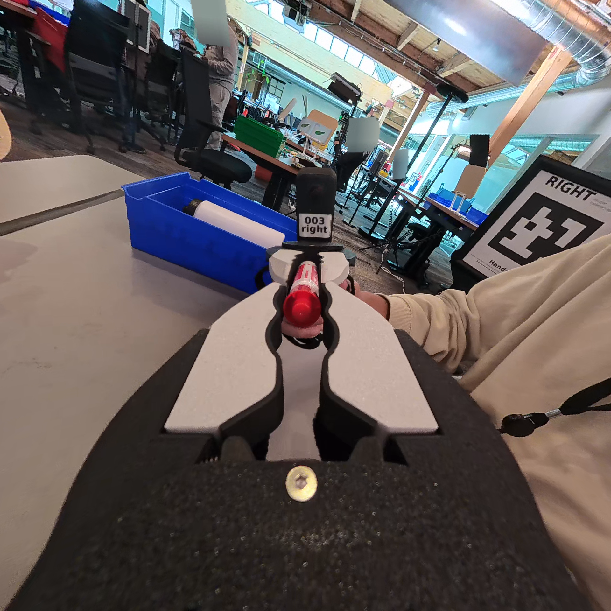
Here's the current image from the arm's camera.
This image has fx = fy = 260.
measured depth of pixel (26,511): 177 millimetres.
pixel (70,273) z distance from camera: 349 millimetres.
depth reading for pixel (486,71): 4530 millimetres.
